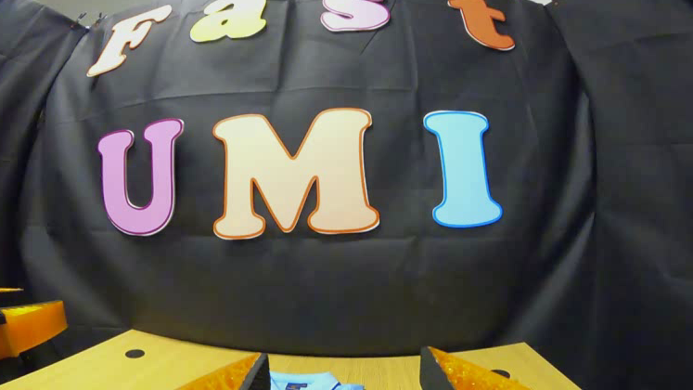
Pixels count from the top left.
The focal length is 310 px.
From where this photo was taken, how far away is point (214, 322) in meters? 0.588 m
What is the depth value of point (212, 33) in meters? 0.651 m
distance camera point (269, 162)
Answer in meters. 0.609 m
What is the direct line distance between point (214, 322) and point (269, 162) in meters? 0.440 m
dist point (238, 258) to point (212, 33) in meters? 0.690 m
